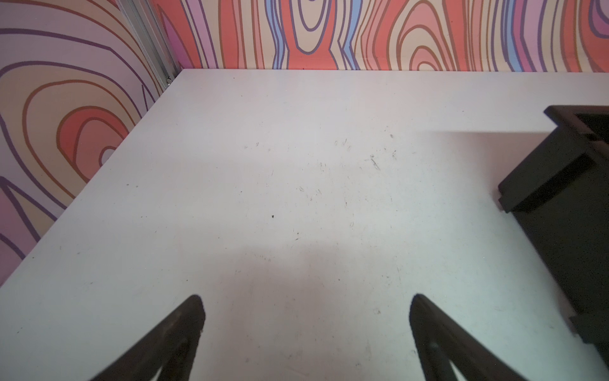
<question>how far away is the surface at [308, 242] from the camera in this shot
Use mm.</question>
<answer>~183 mm</answer>
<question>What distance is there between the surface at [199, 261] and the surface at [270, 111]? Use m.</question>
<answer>~0.201 m</answer>
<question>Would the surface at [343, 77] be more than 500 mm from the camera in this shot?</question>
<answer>no</answer>
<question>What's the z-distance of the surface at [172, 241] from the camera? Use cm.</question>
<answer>~18.6 cm</answer>
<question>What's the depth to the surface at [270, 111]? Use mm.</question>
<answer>~297 mm</answer>
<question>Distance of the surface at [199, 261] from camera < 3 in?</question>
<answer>no</answer>
